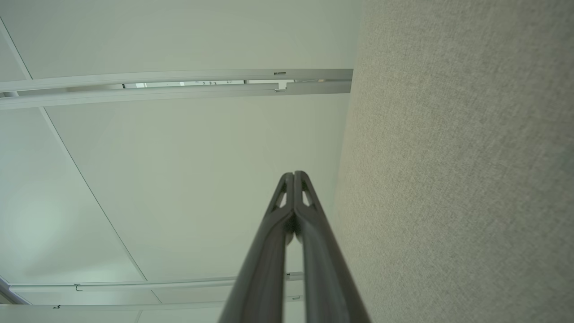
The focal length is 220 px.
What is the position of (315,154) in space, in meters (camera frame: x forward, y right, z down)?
(0.823, 0.102, -0.024)

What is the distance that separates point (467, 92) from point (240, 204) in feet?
2.792

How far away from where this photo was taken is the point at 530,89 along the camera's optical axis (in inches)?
4.24

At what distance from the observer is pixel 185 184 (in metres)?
0.826

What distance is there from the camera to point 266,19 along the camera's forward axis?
0.602 meters

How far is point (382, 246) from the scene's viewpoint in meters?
0.273

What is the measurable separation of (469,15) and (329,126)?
0.632 metres

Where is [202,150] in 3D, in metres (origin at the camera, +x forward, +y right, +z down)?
(0.769, -0.297, -0.037)

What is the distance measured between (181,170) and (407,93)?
2.556 ft

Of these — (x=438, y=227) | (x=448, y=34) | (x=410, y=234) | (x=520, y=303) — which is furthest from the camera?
(x=410, y=234)

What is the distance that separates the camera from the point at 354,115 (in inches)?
14.76

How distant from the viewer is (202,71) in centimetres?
64.9

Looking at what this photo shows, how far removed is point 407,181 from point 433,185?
1.42 inches

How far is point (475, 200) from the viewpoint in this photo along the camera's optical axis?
0.144 metres

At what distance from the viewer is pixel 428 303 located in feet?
0.637

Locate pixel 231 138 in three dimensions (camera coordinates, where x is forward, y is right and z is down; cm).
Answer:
(76.1, -19.6, -7.6)

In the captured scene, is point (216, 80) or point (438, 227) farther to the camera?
point (216, 80)

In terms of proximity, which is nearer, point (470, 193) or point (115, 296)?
point (470, 193)

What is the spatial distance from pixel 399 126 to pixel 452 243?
0.116m

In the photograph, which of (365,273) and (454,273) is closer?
(454,273)

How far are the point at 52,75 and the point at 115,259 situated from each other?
810 millimetres

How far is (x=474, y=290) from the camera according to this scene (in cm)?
14.8

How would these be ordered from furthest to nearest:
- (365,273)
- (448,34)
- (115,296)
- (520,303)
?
(115,296)
(365,273)
(448,34)
(520,303)
